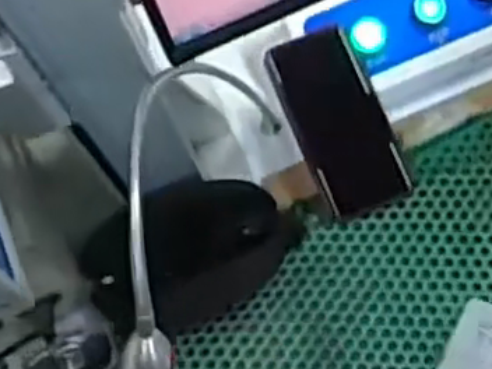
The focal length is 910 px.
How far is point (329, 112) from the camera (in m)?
0.790
